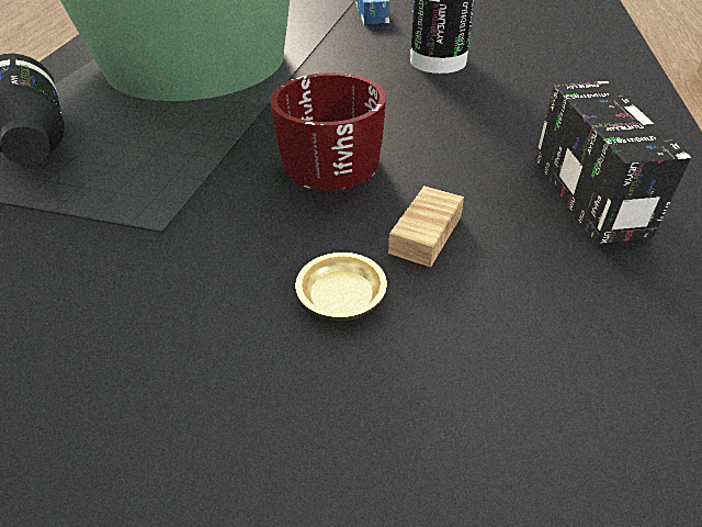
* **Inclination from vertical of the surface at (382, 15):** 0 deg
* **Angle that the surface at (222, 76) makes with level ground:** 78 deg
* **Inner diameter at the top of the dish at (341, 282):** 44 mm
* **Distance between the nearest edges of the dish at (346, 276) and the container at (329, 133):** 76 mm
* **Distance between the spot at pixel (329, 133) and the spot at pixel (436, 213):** 86 mm
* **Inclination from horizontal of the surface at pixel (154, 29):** 79 deg
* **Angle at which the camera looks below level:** 43 deg
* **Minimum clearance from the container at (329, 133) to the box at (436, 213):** 46 mm
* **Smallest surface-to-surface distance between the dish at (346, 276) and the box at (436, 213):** 19 mm
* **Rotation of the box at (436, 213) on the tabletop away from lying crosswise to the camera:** 62 deg
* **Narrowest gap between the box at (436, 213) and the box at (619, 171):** 74 mm
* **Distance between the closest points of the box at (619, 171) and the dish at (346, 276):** 137 mm
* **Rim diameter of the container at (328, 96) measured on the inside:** 71 mm
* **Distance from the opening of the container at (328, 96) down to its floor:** 50 mm
